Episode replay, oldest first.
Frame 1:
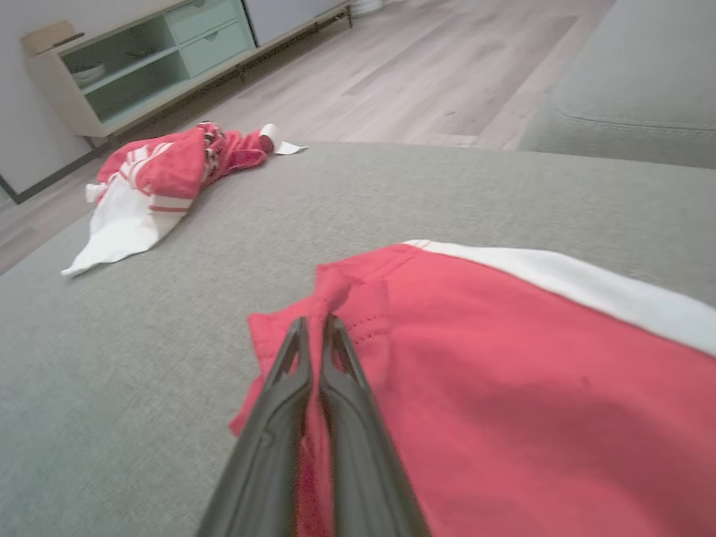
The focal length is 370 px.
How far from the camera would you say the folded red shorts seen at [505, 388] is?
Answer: It's roughly 14.1 cm from the lens.
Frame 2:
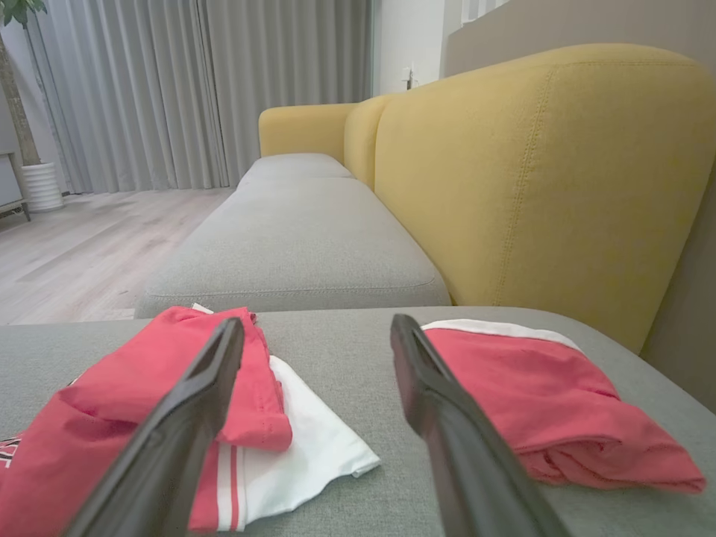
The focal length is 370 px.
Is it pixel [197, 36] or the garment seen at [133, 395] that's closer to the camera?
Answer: I'd say the garment seen at [133, 395].
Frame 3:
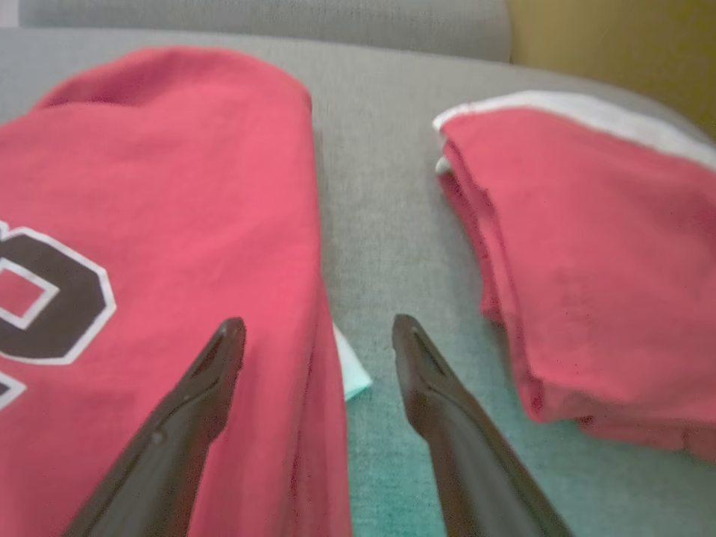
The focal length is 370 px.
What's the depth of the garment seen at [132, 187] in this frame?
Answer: The camera is 13.4 cm from the garment seen at [132, 187].
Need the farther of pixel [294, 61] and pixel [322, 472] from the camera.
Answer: That's pixel [294, 61].
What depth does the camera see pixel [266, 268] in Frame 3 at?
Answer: Roughly 12.4 cm.
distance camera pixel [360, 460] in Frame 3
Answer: Its depth is about 11.6 cm.
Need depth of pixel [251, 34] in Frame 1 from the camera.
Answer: That's 206.9 cm.
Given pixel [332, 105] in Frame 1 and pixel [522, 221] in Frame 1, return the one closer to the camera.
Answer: Pixel [522, 221] in Frame 1 is nearer the lens.
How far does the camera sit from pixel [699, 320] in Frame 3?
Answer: Approximately 10.8 cm.
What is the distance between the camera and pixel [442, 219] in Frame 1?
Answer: It's about 24.5 cm away.
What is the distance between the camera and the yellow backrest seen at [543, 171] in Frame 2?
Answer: About 54.2 cm.
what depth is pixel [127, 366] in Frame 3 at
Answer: Maybe 10.1 cm.
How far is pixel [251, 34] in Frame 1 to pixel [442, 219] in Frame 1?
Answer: That's roughly 231.8 cm.
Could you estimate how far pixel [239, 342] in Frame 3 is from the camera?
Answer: Around 9.6 cm.
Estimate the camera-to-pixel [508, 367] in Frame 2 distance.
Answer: Looks like 28.7 cm.
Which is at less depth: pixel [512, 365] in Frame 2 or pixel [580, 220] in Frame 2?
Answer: Pixel [512, 365] in Frame 2 is closer to the camera.
